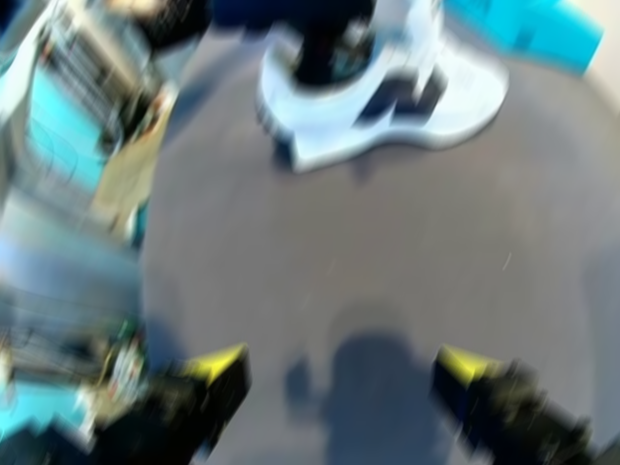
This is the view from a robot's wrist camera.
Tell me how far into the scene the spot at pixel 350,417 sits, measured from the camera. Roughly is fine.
176 millimetres
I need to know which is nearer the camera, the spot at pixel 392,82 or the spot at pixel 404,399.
The spot at pixel 404,399
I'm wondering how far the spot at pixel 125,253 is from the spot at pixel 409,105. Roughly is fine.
667 millimetres
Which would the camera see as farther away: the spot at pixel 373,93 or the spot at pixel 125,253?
The spot at pixel 125,253
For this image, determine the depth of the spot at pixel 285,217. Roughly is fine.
256 millimetres
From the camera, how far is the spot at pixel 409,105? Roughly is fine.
217 millimetres
